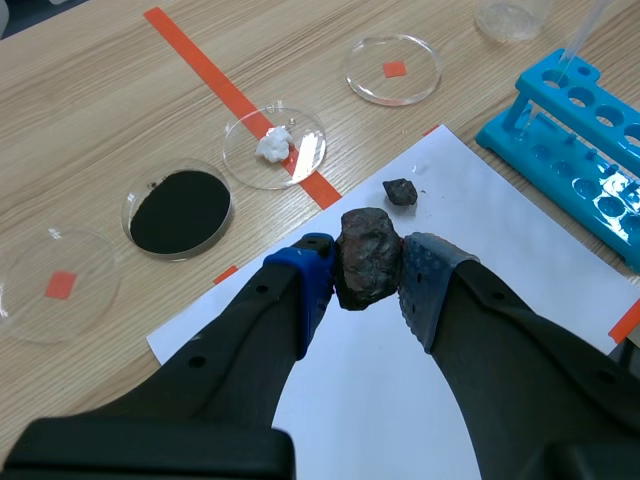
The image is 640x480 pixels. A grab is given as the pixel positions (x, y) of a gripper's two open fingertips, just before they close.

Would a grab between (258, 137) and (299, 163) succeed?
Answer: Yes

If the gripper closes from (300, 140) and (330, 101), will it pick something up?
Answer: No

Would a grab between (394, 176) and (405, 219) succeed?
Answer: Yes

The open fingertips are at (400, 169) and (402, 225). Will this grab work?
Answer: Yes

